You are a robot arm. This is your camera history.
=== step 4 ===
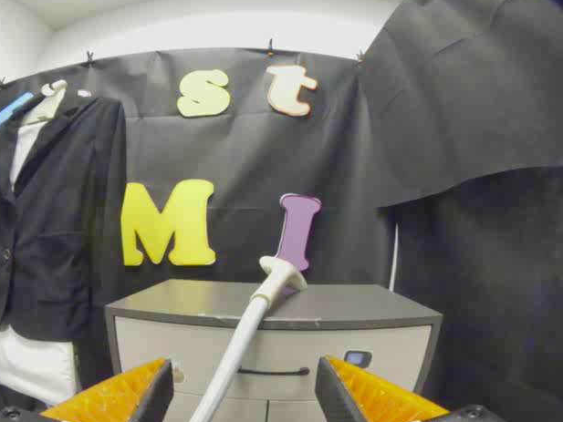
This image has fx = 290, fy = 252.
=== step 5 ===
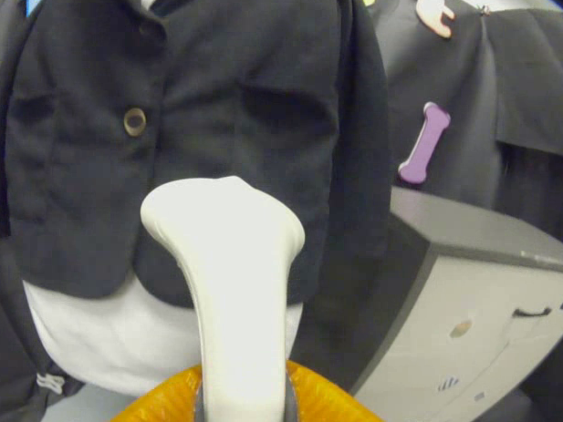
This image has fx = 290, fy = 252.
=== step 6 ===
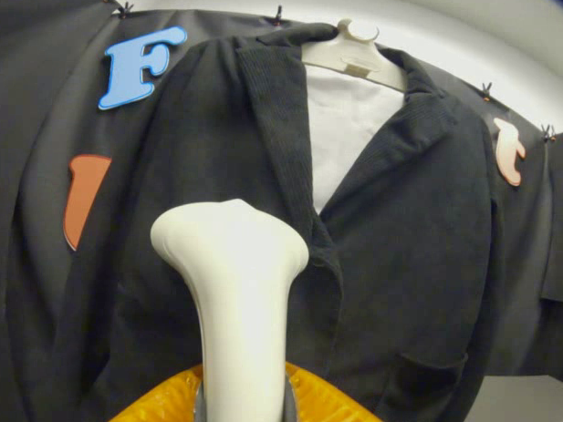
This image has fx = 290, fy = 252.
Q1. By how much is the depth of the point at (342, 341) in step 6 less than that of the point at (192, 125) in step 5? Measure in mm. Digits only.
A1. 32

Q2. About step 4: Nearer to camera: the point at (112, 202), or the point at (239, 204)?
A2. point at (112, 202)

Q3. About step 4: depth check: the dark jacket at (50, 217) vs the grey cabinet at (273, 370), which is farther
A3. dark jacket

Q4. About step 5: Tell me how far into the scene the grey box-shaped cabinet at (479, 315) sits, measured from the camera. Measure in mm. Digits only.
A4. 303

